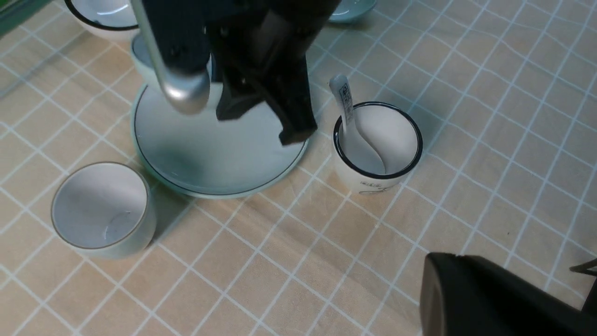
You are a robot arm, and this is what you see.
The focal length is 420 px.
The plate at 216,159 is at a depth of 42.1 cm.
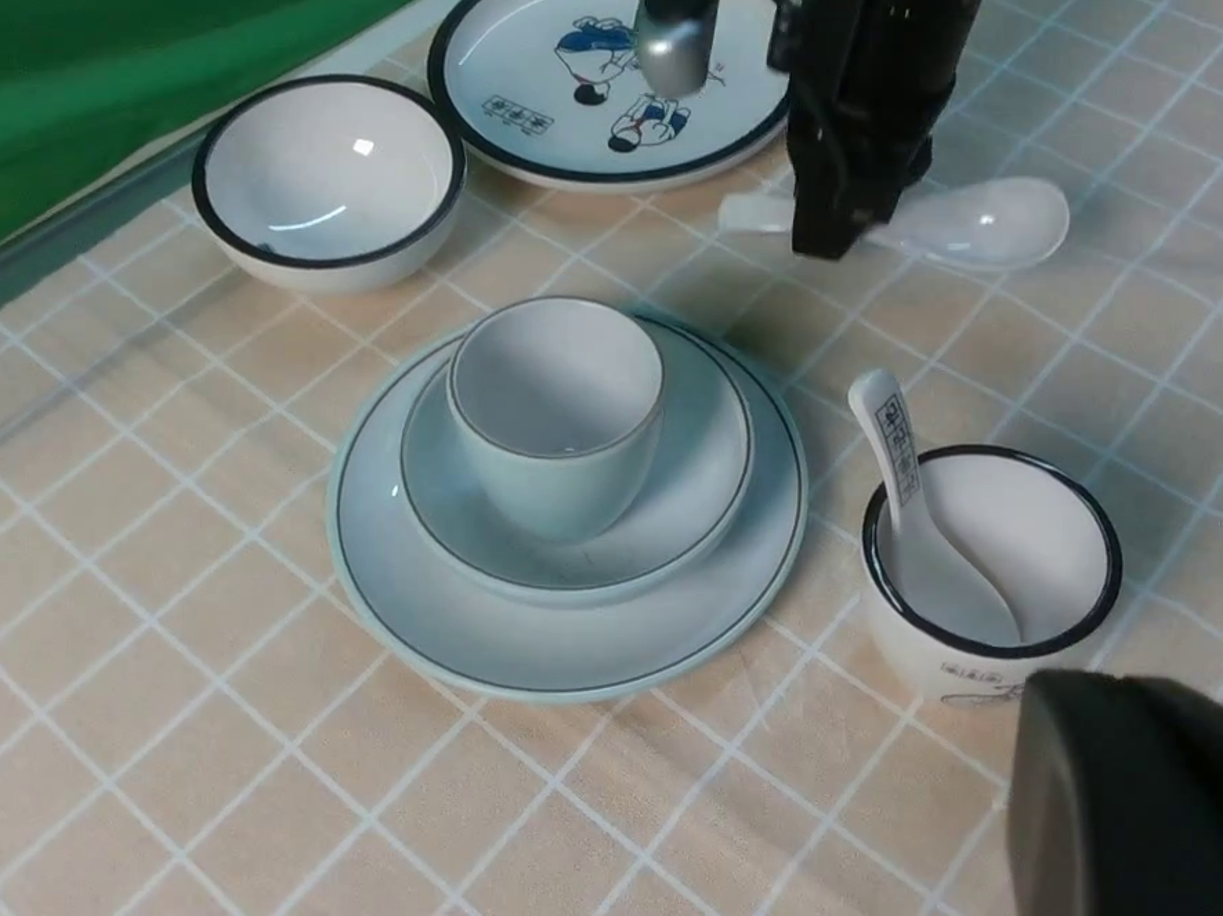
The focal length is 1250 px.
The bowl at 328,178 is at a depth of 56.1 cm.
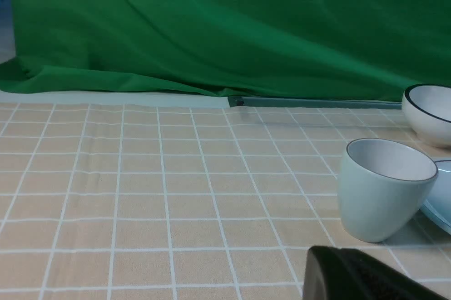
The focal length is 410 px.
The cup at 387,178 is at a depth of 31.2 cm.
